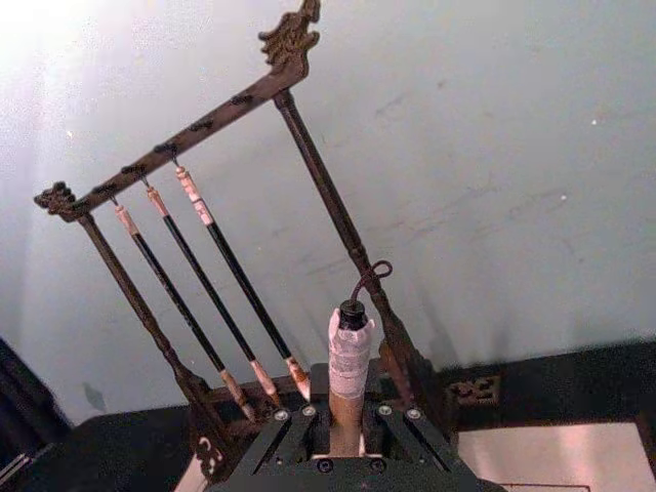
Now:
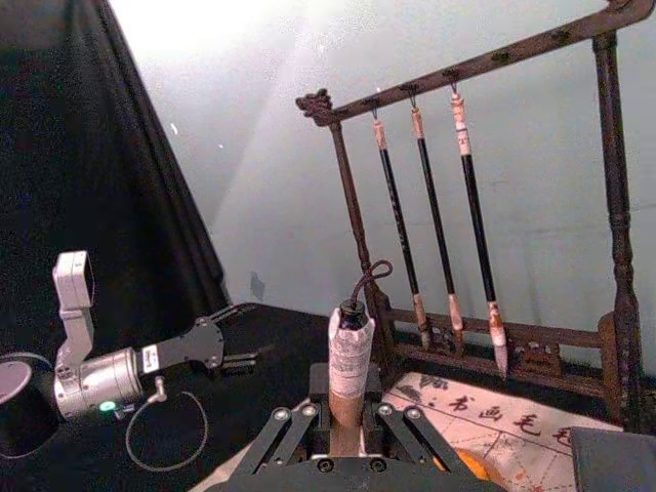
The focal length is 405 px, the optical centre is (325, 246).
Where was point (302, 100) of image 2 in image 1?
[41, 198]
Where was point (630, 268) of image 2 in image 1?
[382, 292]
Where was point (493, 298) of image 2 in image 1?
[288, 354]
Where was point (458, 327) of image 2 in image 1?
[272, 391]
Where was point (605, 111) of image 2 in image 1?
[306, 160]
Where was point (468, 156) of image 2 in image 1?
[213, 224]
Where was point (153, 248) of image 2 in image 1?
out of view
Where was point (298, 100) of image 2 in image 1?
[37, 199]
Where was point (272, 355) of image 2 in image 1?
[115, 479]
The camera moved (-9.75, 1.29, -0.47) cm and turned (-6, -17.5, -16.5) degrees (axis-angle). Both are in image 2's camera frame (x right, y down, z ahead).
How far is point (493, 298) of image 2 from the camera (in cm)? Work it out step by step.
Match in image 1: (288, 354)
Lens distortion: small
Without the rotation = (288, 354) rotated by (6, 17.5, 16.5) degrees = (388, 314)
Disparity in x = 388 − 493 = -105 px
Pixels from centre = 388 − 325 = 63 px
Depth = (focal length × move right − pixels from centre × move ahead) / disparity = (405 × (-9.75) − 63 × (-0.47)) / (-105) = (-3948.75 − (-29.61)) / (-105) = -3919.14 / (-105) = 37.3 cm
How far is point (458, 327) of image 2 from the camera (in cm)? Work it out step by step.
Match in image 1: (272, 391)
Lens distortion: small
Without the rotation = (272, 391) rotated by (6, 17.5, 16.5) degrees = (363, 342)
Disparity in x = 363 − 458 = -95 px
Pixels from centre = 363 − 325 = 38 px
Depth = (focal length × move right − pixels from centre × move ahead) / disparity = (405 × (-9.75) − 38 × (-0.47)) / (-95) = (-3948.75 − (-17.86)) / (-95) = -3930.89 / (-95) = 41.4 cm
